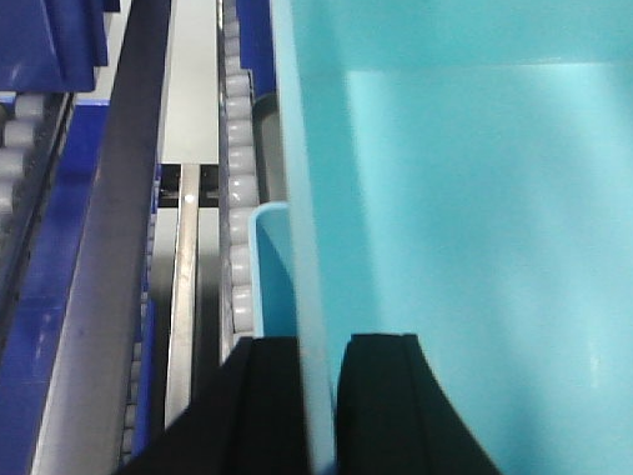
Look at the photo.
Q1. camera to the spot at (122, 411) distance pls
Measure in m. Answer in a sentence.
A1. From the viewpoint of this photo, the spot at (122, 411) is 0.327 m away.

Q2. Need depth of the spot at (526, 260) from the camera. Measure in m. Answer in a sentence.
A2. The range from the camera to the spot at (526, 260) is 0.211 m.

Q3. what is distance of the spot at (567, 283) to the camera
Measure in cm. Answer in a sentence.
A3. From the lens, the spot at (567, 283) is about 21.0 cm away.

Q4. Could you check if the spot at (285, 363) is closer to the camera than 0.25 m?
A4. Yes

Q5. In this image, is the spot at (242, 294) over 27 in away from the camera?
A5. No

